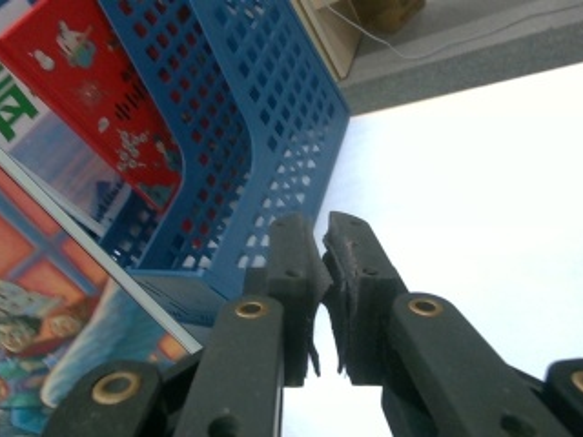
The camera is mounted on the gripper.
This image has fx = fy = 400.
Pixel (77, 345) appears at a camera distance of 19 cm.
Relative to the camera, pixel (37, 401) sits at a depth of 18 cm.
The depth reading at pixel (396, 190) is 34 cm.
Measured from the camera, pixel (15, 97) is 32 cm away.
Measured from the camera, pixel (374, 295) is 8 cm away.
